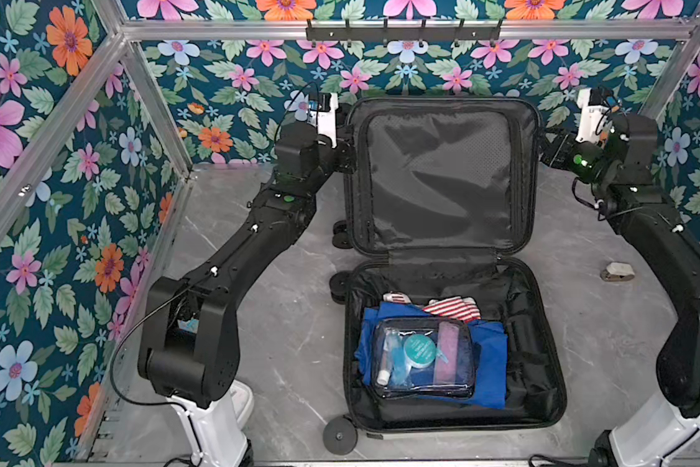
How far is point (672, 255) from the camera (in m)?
0.55
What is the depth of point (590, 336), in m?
0.93
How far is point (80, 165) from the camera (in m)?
0.86
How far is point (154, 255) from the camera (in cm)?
110.3
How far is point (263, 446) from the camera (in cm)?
79.9
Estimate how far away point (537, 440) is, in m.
0.80
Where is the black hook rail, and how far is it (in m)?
(346, 32), 0.931 m
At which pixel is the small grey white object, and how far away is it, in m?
(610, 272), 0.990 m
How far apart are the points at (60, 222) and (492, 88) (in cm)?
92.9
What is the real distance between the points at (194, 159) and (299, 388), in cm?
70.4
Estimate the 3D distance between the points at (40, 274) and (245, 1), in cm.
62.5
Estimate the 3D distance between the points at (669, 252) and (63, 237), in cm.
96.9
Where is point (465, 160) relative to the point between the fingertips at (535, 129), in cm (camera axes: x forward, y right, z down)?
4.9, -12.1, 5.4
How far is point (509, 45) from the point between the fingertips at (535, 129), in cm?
25.4
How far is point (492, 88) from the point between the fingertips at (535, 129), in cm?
27.3
